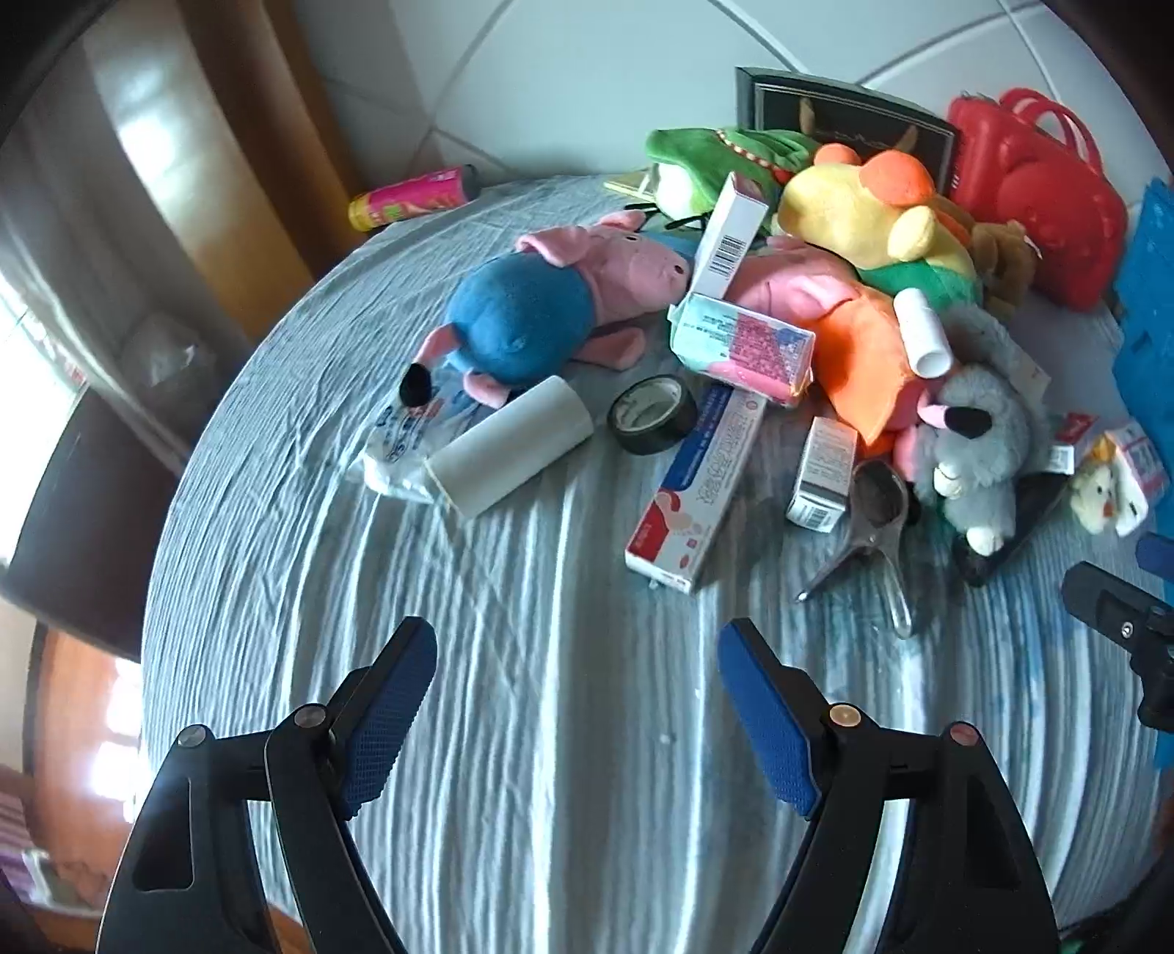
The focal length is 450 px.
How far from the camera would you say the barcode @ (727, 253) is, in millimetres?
~246 mm.
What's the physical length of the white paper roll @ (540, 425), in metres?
~0.096 m.
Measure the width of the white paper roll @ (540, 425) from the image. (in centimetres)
~4.4 cm.
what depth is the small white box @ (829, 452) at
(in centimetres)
~23.0 cm.
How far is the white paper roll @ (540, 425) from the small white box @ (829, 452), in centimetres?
~17.0 cm.
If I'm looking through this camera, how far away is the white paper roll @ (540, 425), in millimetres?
~262 mm.
